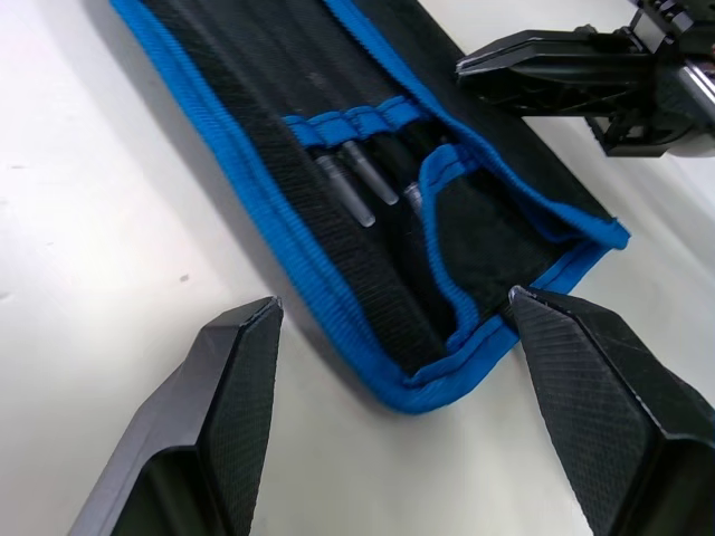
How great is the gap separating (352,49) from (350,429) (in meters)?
0.140

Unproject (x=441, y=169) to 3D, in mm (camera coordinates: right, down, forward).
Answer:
(29, -34, 152)

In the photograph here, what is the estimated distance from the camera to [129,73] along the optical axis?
12.3 cm

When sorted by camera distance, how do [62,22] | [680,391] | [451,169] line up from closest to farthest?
1. [680,391]
2. [62,22]
3. [451,169]

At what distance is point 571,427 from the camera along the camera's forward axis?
0.251 feet

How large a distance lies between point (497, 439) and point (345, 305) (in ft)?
0.192

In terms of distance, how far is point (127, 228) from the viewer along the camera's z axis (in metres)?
0.104

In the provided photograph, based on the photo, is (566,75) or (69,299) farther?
(566,75)

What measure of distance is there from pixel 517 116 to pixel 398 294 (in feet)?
0.399

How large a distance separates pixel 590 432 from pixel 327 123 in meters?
0.110

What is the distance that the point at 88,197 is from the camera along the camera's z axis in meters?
0.103

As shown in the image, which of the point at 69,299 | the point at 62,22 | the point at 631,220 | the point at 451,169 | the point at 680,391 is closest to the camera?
the point at 680,391

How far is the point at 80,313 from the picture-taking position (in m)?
0.090

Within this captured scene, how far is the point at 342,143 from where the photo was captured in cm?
13.8

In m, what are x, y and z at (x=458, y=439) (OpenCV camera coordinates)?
(0.027, 0.046, 0.116)

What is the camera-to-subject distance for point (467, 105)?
0.178 metres

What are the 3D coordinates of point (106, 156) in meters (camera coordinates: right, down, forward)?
(-0.063, -0.028, 0.110)

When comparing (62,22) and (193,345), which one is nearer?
(193,345)

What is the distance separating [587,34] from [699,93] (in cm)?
4.9

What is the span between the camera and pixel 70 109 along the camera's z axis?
4.38 inches

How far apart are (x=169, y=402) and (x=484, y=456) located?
0.288ft

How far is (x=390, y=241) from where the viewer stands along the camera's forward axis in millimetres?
126

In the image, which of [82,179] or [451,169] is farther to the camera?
[451,169]
